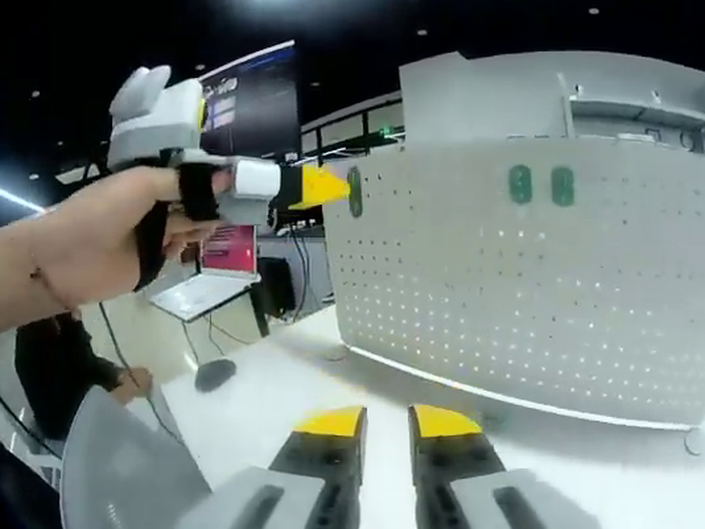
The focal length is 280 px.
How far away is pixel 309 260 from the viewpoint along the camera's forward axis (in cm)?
264.8

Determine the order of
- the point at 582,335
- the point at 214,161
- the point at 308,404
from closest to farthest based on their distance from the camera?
1. the point at 214,161
2. the point at 582,335
3. the point at 308,404

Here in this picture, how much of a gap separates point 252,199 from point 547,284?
0.316 metres

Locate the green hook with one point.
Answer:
(354,191)

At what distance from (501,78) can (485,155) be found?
9.109ft

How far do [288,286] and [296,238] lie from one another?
51.0 centimetres

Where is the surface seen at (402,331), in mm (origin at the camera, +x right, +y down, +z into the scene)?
(82, 113, 452)

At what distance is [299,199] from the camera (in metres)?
0.186

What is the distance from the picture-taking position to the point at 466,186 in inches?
12.44

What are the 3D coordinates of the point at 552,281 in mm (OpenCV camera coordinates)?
(232, 18, 265)

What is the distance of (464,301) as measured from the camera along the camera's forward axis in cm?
35.7

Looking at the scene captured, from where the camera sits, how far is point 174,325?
8.667 ft

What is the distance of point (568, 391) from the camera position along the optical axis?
265 mm

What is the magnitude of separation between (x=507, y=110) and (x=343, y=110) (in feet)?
9.032

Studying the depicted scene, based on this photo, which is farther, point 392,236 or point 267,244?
point 267,244

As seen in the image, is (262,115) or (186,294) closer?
(262,115)

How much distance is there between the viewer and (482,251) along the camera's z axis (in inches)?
12.70

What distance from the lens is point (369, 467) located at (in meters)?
0.275

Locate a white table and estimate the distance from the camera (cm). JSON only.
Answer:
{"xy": [288, 400], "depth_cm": 42.1}
